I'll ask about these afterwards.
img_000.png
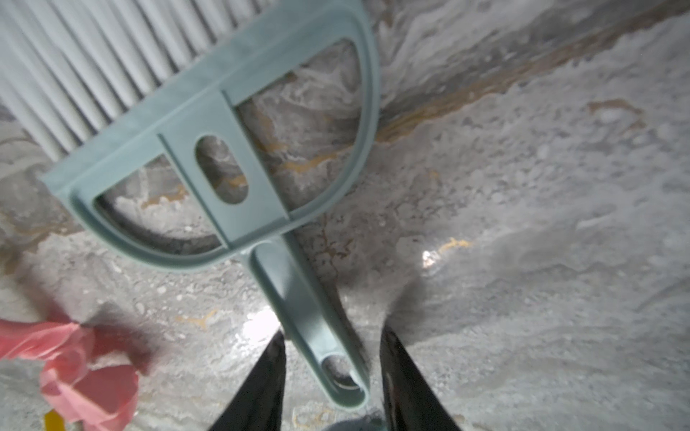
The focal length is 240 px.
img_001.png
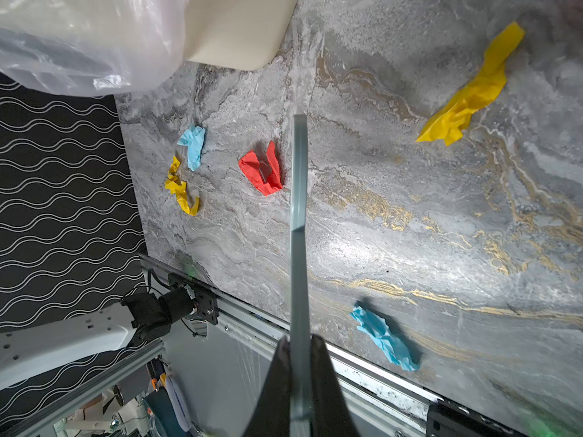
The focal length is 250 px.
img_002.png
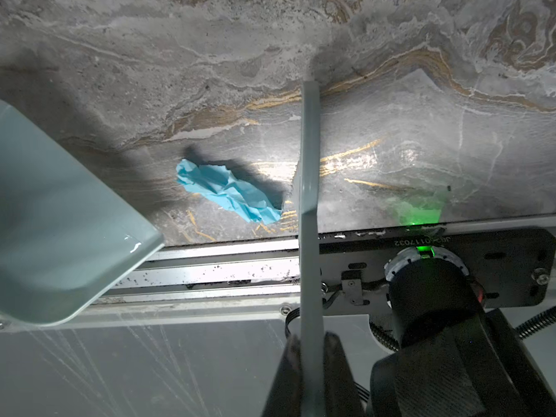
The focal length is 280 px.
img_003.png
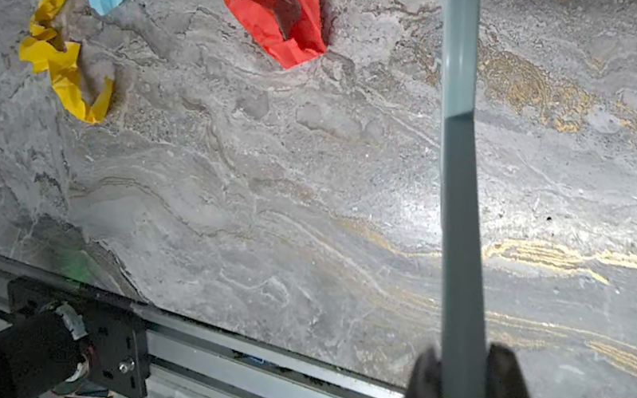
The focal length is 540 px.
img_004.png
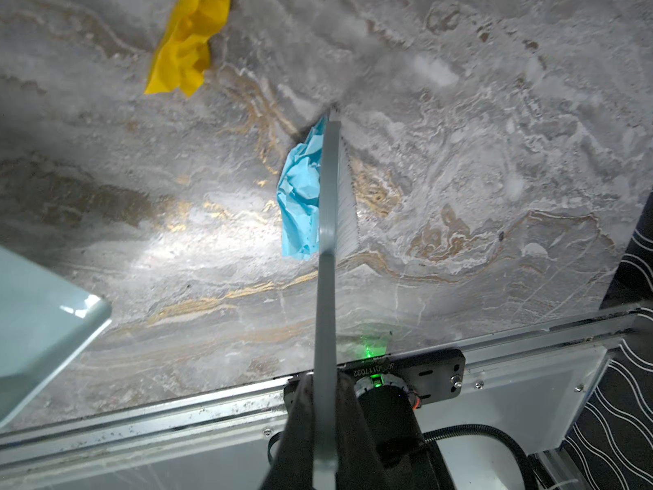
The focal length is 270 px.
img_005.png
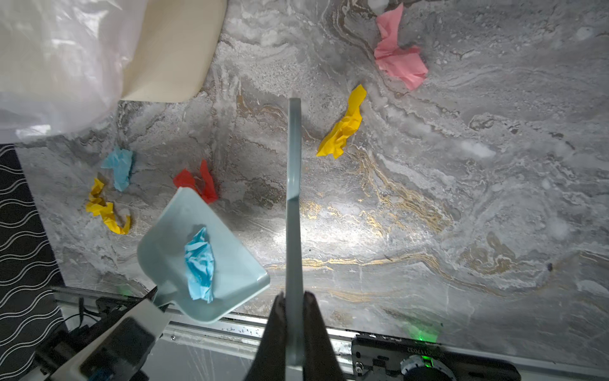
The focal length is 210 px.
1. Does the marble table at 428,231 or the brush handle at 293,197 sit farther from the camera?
marble table
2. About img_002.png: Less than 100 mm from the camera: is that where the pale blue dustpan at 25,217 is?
No.
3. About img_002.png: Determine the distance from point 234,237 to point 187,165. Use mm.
76
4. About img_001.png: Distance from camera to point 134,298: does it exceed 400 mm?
Yes.
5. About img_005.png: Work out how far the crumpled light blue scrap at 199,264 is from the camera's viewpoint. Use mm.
243
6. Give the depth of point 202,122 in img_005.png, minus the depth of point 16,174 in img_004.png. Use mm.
159
